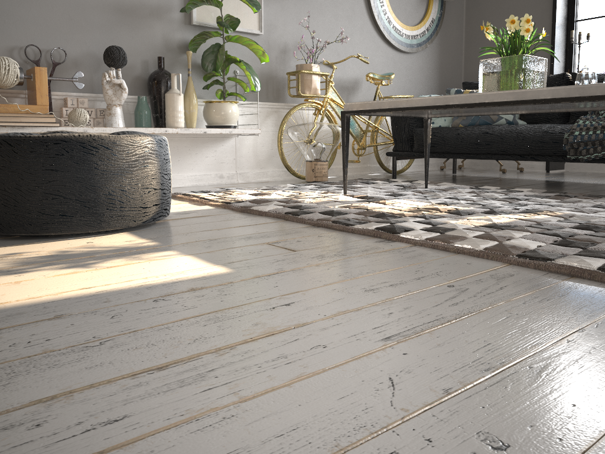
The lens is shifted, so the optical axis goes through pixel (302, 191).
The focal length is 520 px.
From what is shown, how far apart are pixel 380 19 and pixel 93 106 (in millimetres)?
2645

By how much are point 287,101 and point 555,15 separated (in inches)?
104

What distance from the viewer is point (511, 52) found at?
2372 mm

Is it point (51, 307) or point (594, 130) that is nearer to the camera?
point (51, 307)

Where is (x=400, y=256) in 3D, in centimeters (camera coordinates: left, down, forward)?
(-27, 18, 144)

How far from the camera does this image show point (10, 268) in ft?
4.31

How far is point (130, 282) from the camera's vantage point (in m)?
1.19

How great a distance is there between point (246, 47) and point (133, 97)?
96cm

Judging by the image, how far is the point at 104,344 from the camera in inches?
32.5

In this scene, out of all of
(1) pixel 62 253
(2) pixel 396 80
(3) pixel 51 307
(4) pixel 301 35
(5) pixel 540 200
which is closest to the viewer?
(3) pixel 51 307

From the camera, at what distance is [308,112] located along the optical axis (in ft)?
13.9

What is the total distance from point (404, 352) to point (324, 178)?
2.98m

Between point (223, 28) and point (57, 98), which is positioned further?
point (223, 28)

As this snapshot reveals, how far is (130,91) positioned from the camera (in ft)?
10.9

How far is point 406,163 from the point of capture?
477 centimetres

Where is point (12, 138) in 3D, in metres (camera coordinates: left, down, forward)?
(0.92, -0.17, 1.65)

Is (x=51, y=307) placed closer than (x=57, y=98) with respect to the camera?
Yes

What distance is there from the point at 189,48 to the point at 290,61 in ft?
2.96

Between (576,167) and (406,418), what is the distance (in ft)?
16.5

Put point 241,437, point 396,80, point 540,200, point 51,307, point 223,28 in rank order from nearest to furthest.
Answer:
1. point 241,437
2. point 51,307
3. point 540,200
4. point 223,28
5. point 396,80

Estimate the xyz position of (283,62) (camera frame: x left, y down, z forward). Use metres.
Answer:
(0.15, -1.00, 4.05)

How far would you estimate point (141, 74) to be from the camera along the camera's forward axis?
11.0 feet

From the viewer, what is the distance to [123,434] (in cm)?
58
